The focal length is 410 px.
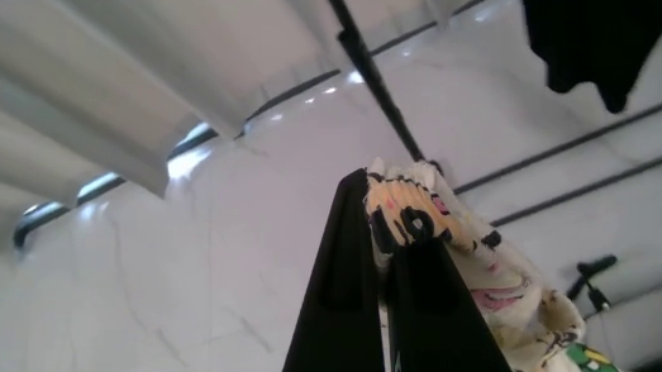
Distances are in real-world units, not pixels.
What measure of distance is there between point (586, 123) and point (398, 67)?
26.82 inches

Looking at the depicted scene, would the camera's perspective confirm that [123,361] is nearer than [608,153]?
No

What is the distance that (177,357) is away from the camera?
55.53 inches

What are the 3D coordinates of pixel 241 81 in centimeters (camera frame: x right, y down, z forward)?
(-35.2, -41.0, 163.2)

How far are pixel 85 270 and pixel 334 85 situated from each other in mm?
1339

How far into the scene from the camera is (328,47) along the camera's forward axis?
4.953 ft

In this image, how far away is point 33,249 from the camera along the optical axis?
1.993 meters

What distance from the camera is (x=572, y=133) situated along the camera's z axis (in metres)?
1.161

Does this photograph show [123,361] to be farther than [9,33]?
Yes

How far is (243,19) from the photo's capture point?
1.414m

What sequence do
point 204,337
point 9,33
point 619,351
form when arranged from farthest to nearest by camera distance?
point 204,337 → point 9,33 → point 619,351

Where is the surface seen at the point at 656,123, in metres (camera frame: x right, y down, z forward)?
(0.862, -0.166, 1.072)

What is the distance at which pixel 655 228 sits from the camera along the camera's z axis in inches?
38.32

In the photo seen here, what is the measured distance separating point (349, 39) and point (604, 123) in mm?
879

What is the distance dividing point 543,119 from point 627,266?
0.472m

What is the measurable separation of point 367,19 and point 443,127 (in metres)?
0.519

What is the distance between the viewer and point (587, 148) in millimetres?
1124

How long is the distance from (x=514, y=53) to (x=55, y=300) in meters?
2.096

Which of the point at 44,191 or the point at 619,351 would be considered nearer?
the point at 619,351

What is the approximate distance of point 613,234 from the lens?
100.7cm

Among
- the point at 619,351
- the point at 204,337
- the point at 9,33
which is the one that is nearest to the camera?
the point at 619,351

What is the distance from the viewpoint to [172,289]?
1550 mm

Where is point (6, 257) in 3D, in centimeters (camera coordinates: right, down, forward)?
(-142.8, 31.6, 181.0)
